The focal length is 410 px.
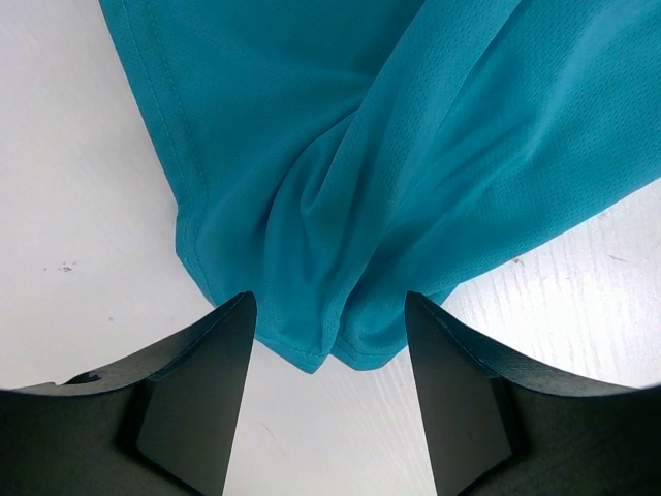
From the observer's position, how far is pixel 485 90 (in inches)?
5.13

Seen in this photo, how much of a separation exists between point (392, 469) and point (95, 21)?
0.869 ft

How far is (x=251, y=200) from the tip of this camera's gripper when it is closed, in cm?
4.7

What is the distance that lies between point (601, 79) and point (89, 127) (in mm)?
191

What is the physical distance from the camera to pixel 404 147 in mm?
122

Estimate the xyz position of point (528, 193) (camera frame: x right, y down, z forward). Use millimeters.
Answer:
(72, -22, 148)

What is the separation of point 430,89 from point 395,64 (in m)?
0.01

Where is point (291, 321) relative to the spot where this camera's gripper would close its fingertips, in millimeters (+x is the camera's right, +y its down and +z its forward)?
(-16, 11, 23)

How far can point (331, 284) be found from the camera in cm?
16.2

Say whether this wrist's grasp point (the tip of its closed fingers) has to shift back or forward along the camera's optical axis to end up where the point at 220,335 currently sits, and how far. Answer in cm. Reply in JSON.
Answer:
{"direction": "back", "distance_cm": 4.5}

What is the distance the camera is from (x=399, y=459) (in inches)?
9.30

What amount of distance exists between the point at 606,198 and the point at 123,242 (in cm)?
20.3

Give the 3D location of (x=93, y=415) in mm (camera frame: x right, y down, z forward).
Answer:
(-30, 20, 51)

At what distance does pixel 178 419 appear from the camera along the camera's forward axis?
0.08m

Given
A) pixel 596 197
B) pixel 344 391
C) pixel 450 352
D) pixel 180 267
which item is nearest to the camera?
pixel 450 352

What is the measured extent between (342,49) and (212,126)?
0.191 ft

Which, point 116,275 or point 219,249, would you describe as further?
point 116,275

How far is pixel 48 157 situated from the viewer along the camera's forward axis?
17.6 cm

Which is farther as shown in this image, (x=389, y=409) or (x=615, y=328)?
(x=389, y=409)

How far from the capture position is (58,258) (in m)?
0.20

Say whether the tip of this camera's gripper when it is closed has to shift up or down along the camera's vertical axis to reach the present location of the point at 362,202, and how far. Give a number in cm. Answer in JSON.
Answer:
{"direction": "up", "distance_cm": 3.5}

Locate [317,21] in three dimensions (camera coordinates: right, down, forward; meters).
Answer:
(-0.005, -0.079, 0.135)

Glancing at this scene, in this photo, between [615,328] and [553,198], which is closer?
[553,198]

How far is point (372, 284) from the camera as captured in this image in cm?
17.4

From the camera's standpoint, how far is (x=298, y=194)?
14.9 cm

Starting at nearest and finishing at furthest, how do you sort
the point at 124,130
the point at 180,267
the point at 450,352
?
1. the point at 450,352
2. the point at 124,130
3. the point at 180,267

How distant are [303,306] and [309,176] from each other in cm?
5.6
